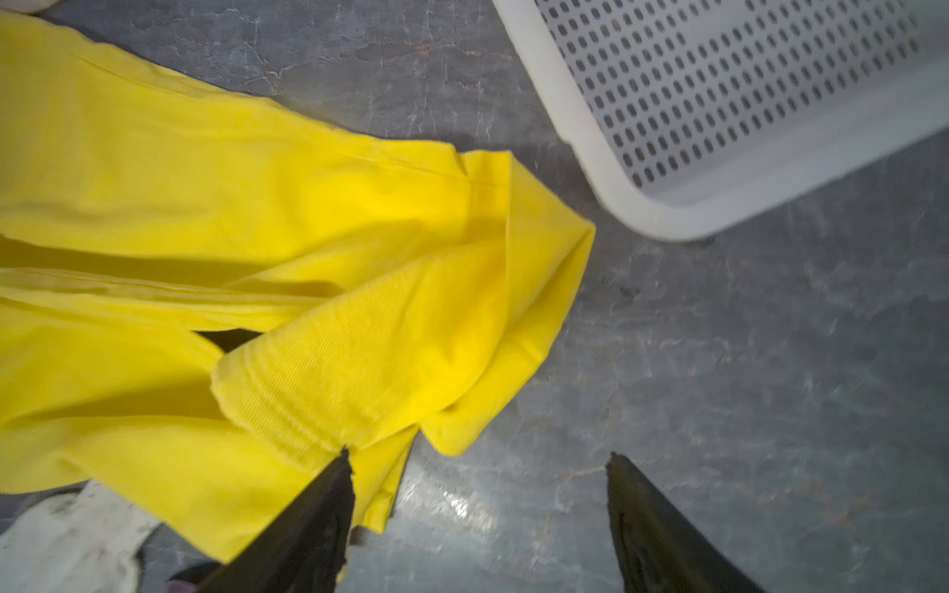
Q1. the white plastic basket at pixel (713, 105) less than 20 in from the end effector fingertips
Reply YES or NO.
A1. YES

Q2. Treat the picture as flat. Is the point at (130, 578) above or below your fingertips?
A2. The point at (130, 578) appears below the fingertips in the picture.

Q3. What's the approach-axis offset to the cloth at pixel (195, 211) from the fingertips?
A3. Still 8.2 in.

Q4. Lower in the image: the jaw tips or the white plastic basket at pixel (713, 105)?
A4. The jaw tips are lower in the image.

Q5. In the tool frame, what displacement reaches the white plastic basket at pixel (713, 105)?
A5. The gripper should go 7.0 in to the right, 3.6 in up and 8.7 in forward.

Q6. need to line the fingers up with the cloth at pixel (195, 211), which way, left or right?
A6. The answer is left.

